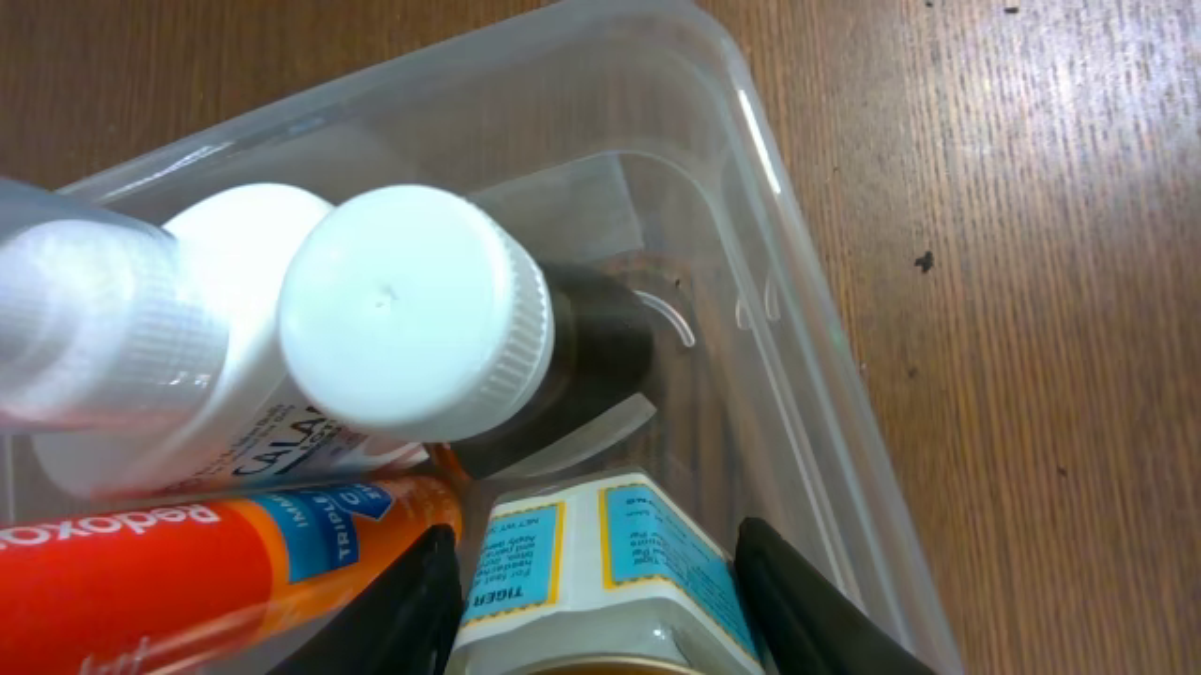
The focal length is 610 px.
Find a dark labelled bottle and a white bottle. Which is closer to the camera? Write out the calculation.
Dark labelled bottle: at (460, 345), depth ≈ 6.7 cm
White bottle: at (252, 437), depth ≈ 10.3 cm
Comparison: 6.7 < 10.3
Answer: dark labelled bottle
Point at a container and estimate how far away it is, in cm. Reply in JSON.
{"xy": [573, 115], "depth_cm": 19.3}
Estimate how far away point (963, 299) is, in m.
0.165
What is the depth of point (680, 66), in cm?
18.9
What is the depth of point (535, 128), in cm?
19.5
